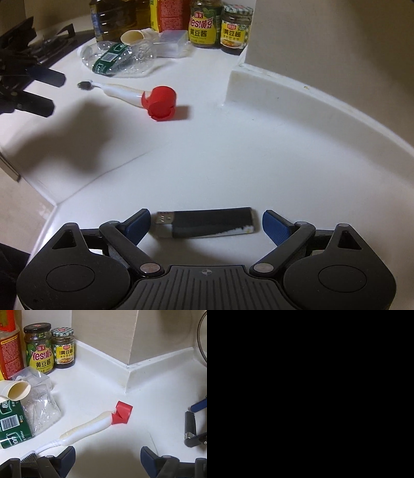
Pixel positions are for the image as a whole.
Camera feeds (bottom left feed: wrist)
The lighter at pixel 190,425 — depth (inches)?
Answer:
10.9 inches.
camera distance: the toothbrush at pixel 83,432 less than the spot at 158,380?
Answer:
Yes.
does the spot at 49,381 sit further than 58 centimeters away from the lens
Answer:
No.
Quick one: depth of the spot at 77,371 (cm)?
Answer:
41.1 centimeters.
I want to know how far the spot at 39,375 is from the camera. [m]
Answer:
0.320 meters.
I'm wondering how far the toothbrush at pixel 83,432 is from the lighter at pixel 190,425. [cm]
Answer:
20.7 centimeters.
